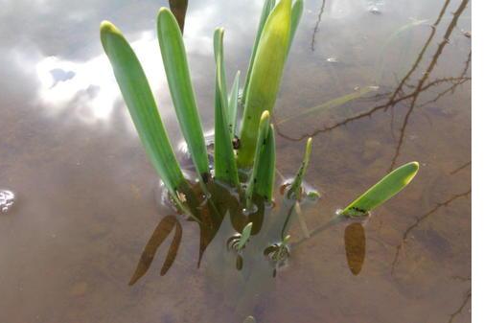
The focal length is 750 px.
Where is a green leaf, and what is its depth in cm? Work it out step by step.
Position in the image: (182, 88)
Endpoints: (163, 8), (203, 176)
Apparent size = sqrt((203 - 163)^2 + (176 - 8)^2) = 173 px
Actual size: about 11.5 cm
Distance from the camera = focal length * actual size / apparent size = 750 * 11.5 / 173 = 49.9 cm
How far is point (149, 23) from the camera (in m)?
0.737
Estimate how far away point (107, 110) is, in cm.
65.4
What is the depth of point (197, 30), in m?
0.734
